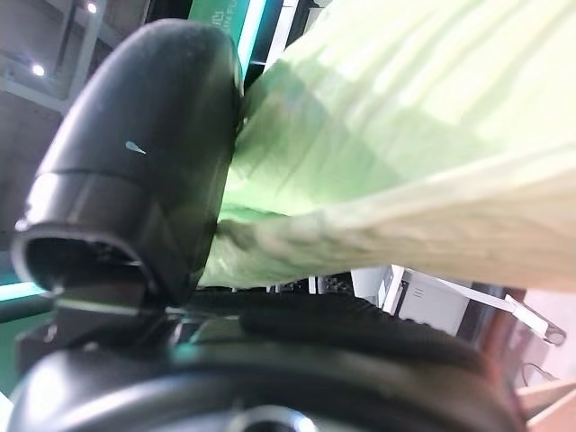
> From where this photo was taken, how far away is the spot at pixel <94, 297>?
5.3 centimeters.
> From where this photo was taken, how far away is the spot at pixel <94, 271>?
5.5 centimeters.
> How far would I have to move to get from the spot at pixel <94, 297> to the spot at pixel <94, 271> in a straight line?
About 0.6 centimeters, straight-line.
